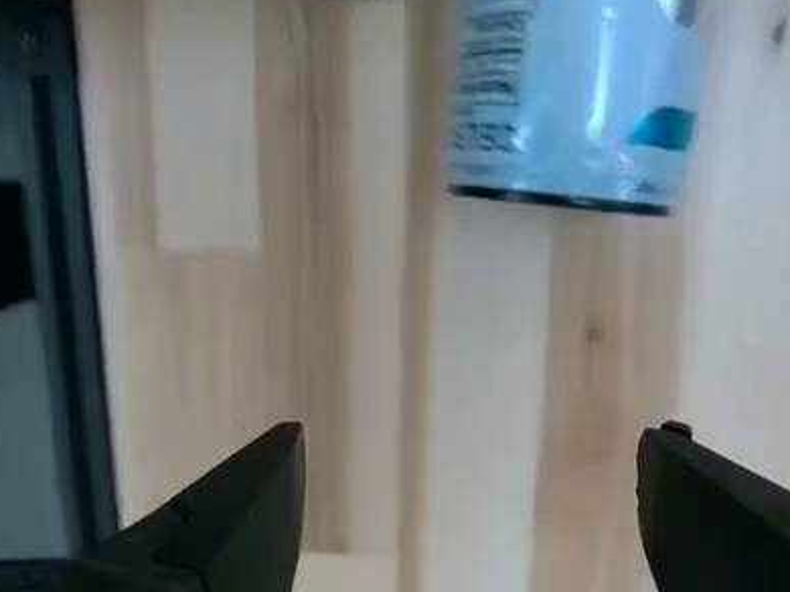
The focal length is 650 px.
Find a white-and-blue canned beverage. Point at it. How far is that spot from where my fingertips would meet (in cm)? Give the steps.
Where the fingertips would meet: pixel (480, 457), depth ≈ 10.9 cm
White-and-blue canned beverage: pixel (580, 57), depth ≈ 12.9 cm
Forward = object depth - fingertip depth = 12.9 - 10.9 = 2.0 cm
Right of the fingertips ≈ 2.2 cm
Down from the fingertips ≈ -7.6 cm
Straight-line distance = √(forward² + right² + down²) = √(2.0² + 2.2² + (-7.6)²) = 8.2 cm
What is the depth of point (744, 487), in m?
0.080
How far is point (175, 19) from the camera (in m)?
0.190
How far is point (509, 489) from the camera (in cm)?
21.2
